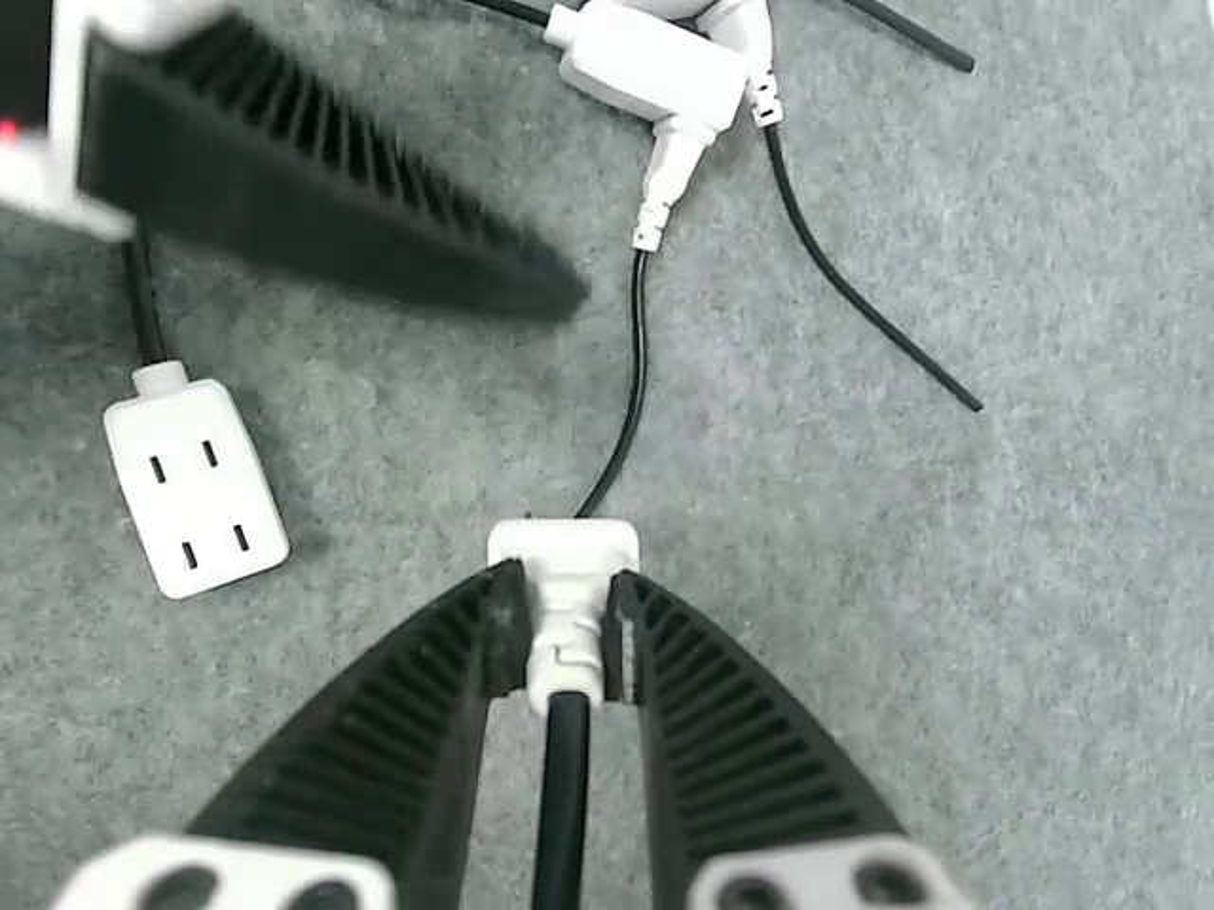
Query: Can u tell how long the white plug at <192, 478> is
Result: Maybe 56 mm.
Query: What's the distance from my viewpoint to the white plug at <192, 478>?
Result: It's about 206 mm away.
